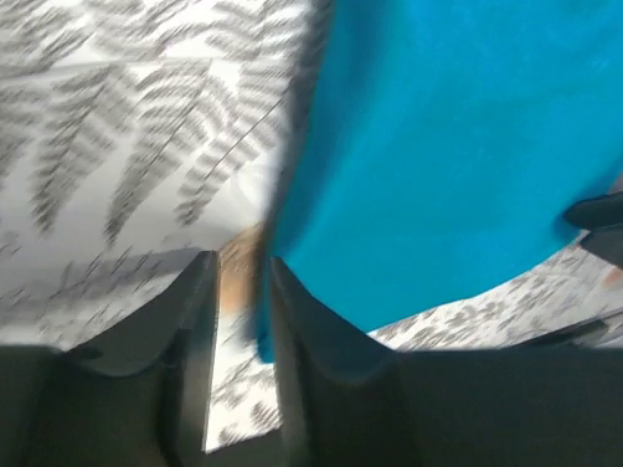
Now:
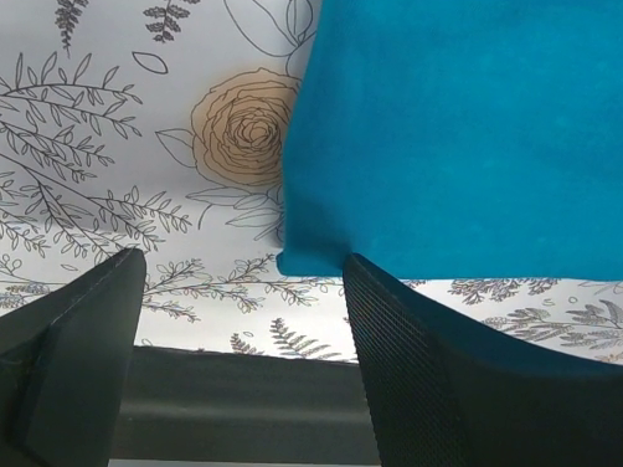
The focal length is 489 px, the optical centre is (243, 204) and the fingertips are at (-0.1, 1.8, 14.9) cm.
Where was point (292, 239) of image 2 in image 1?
[268, 332]
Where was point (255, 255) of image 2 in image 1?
[244, 358]
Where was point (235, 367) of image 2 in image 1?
[229, 455]
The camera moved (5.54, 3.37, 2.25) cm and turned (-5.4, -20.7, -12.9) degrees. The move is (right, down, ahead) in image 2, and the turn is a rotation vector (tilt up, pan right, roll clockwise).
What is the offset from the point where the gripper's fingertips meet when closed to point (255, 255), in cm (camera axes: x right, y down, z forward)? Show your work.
Match in image 1: (244, 358)
Lens distortion: small
Without the rotation = (244, 358) rotated by (5.4, 20.7, 12.9) degrees = (393, 332)
Parallax in x = 393 − 255 = 138 px
Pixels from centre = 393 − 243 = 150 px
Depth = (focal length × move right − pixels from centre × move ahead) / parallax = (489 × 5.54 − 150 × 2.25) / 138 = (2709.06 − 337.5) / 138 = 2371.56 / 138 = 17.2 cm
Right of the camera = (x − centre x) × depth / focal length = (255 − 243) × 17.2 / 489 = 0.4 cm
Down from the camera = (y − centre y) × depth / focal length = (255 − 204) × 17.2 / 489 = 1.8 cm
From the fingertips = (right, down, depth) − fingertips = (0.4, 1.8, 17.2) − (-0.1, 1.8, 14.9) = (0.5, 0.0, 2.3) cm
Between the fingers? maybe
